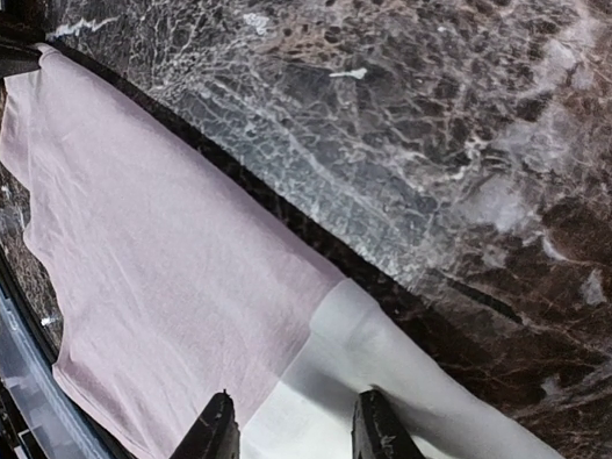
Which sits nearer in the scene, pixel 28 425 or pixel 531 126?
pixel 531 126

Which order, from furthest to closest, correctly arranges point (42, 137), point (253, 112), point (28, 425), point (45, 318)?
1. point (28, 425)
2. point (45, 318)
3. point (42, 137)
4. point (253, 112)

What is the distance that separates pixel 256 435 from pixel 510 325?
0.089m

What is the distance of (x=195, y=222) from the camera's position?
108 mm

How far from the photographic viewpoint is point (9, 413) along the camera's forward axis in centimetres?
60.0

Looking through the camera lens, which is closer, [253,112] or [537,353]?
[537,353]

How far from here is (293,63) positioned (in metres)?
0.084

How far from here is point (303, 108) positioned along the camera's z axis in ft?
0.280

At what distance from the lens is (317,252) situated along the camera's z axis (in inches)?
3.64

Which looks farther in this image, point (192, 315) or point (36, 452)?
point (36, 452)

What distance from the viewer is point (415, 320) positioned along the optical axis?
0.082m

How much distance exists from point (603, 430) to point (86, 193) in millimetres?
185

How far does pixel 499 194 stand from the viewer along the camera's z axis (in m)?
0.066

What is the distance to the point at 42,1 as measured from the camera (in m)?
0.158

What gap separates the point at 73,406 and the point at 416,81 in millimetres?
349

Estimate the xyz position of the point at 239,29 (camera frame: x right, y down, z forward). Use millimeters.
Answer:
(-16, -50, 90)

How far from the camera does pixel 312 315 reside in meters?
0.092

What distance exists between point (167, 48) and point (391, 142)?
0.076 metres

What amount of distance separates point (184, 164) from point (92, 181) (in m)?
0.062

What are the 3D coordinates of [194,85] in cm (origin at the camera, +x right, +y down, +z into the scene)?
(-3.1, -4.0, 10.3)

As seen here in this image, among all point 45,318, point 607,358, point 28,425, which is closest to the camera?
point 607,358

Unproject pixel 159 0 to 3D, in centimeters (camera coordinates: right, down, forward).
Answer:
(-4.5, -7.2, 10.4)

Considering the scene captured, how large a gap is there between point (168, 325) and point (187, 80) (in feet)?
0.269
